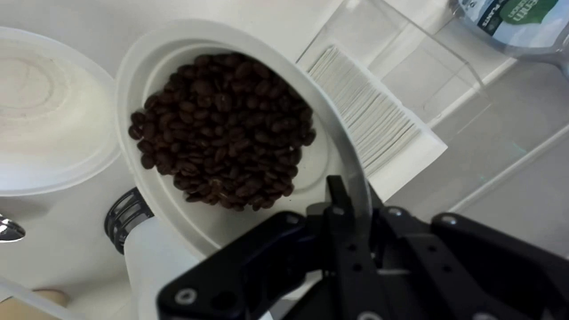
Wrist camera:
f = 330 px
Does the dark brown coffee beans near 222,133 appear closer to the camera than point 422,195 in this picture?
Yes.
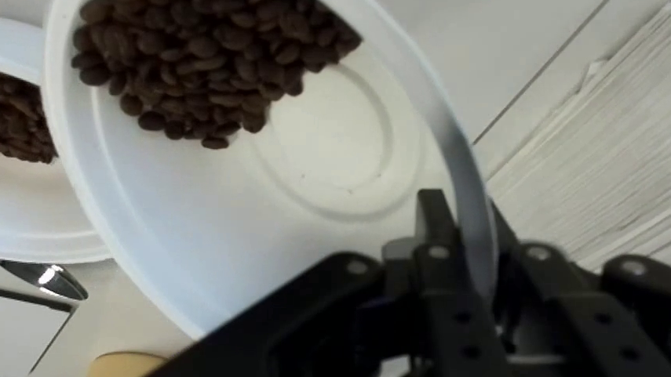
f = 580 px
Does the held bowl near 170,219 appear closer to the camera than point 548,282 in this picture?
No.
